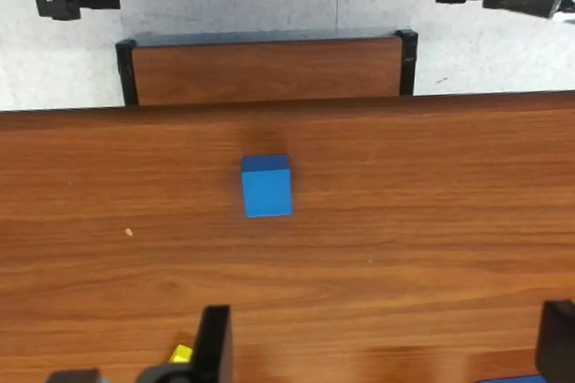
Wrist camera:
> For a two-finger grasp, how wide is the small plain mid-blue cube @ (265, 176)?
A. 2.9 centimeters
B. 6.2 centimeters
A
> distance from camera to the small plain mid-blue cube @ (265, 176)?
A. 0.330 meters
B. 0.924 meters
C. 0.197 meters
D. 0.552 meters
A
